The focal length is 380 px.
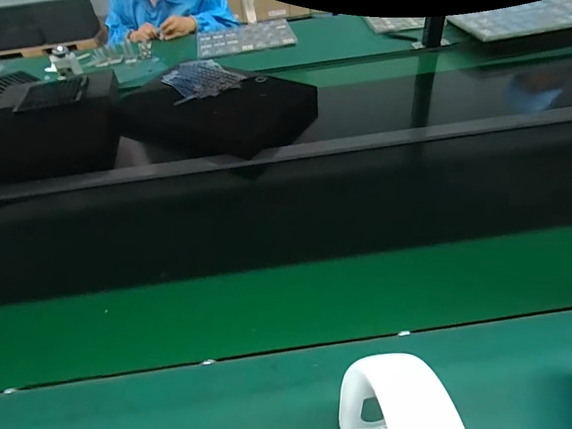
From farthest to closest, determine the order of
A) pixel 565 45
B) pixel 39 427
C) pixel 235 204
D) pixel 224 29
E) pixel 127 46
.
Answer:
pixel 224 29 > pixel 127 46 > pixel 565 45 > pixel 235 204 > pixel 39 427

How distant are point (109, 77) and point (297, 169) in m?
0.65

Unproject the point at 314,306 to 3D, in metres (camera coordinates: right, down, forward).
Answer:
(0.053, 0.169, 0.698)

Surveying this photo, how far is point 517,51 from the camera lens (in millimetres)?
1179

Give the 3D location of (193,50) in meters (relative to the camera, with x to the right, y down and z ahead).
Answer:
(-0.322, -0.572, 1.315)

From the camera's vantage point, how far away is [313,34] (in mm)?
1278

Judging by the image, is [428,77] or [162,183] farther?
[428,77]

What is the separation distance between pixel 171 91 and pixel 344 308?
0.70 m

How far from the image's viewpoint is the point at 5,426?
426 mm

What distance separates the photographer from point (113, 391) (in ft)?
1.44

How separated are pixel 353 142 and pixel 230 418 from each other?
65.1cm

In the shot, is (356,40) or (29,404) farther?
(356,40)

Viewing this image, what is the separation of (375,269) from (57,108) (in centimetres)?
87.8

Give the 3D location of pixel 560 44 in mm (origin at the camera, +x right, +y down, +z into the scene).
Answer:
(836, -519, 1152)

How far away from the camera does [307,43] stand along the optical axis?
49.40 inches

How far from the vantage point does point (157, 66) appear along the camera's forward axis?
1287mm

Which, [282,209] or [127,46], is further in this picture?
[127,46]

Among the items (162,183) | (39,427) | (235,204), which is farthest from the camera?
(235,204)

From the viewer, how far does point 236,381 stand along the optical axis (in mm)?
437

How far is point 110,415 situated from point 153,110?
2.474 ft

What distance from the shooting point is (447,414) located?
0.22 m

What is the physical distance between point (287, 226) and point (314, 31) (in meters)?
0.73

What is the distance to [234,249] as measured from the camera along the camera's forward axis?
0.91m
